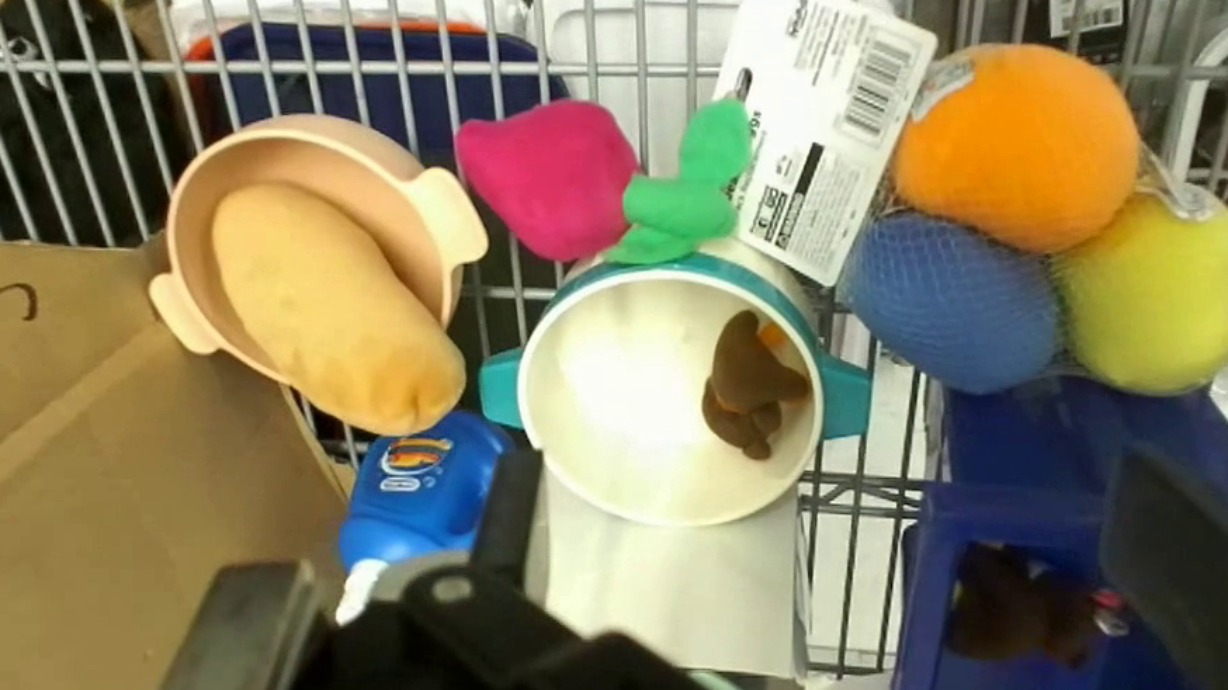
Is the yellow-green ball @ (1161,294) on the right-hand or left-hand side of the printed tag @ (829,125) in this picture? Right.
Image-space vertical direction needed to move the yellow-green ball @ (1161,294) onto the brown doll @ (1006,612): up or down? Down.
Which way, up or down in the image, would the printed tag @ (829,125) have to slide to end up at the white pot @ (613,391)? Down.
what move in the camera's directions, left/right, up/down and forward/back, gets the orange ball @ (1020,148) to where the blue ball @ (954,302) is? Left 0.6 inches / down 1.9 inches / forward 1.0 inches.
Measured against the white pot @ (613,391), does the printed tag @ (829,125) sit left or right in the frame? Right.
